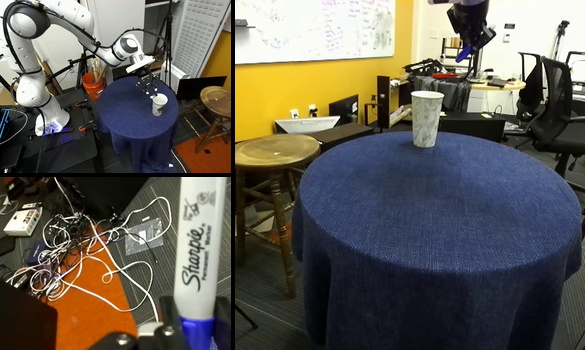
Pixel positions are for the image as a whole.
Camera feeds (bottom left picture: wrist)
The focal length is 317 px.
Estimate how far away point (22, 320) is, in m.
1.245
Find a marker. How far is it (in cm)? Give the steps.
Pixel: (201, 225)
Opposite edges: (177, 244), (220, 248)
Apparent span = sqrt((220 - 177)^2 + (248 - 244)^2) = 43 px
True span: about 2.1 cm
Depth = focal length * true span / apparent span = 317 * 2.1 / 43 = 15.5 cm
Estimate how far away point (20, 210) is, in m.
1.862
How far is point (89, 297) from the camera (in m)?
1.429
